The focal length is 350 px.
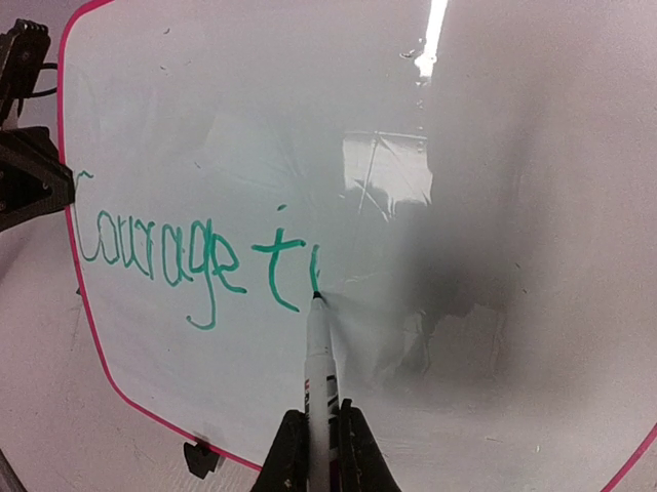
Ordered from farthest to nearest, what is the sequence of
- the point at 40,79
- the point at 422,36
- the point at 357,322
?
1. the point at 40,79
2. the point at 357,322
3. the point at 422,36

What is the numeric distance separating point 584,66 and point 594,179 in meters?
0.037

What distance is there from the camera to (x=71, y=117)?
160 millimetres

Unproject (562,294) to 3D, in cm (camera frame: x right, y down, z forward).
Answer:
(8.5, 1.7, 10.4)

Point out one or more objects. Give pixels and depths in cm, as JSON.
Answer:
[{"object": "white marker", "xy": [320, 380], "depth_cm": 9.9}]

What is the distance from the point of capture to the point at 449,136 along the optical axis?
0.338ft

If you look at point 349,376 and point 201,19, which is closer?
point 201,19

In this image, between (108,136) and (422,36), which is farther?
(108,136)

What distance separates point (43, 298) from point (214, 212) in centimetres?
38.2

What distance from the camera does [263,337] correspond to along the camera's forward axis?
156mm

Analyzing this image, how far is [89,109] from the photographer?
152 millimetres

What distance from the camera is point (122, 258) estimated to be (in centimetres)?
17.6

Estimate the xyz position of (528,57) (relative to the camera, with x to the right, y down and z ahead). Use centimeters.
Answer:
(6.3, -5.8, 8.5)

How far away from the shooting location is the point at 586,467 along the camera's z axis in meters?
0.120

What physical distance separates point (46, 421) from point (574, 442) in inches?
17.33

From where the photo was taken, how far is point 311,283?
137mm

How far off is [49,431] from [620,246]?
457 mm

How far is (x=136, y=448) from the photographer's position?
0.242 m
